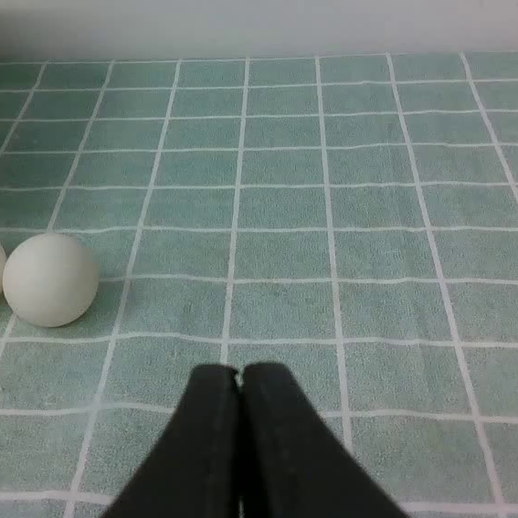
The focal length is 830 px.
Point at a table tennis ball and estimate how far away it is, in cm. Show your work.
Pixel: (50, 272)
Edge pixels: (4, 280), (98, 280)
Apparent size = 98 - 4 = 94 px
True size ≈ 3.9 cm
Distance from the camera = focal length × true size / apparent size = 830 × 3.9 / 94 = 34.4 cm
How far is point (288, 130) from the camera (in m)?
0.494
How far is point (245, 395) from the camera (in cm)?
10.4
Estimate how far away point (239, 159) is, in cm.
47.0
